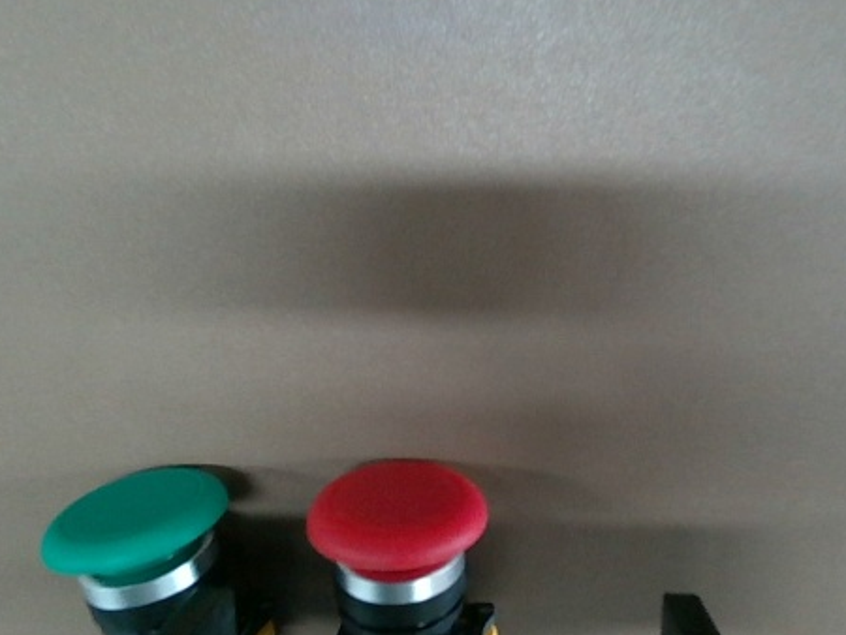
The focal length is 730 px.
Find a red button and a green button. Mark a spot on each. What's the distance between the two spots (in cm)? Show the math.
Red button: pixel (391, 521), depth ≈ 15.4 cm
Green button: pixel (136, 526), depth ≈ 15.5 cm
Gap across the image ≈ 5.5 cm
Depth gap = 15.5 − 15.4 = 0.1 cm
Distance = √(gap across the image² + depth gap²) = √(5.5² + 0.1²) = 5.5 cm
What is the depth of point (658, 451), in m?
0.173
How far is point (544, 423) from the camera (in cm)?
17.2
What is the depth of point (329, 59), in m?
0.152
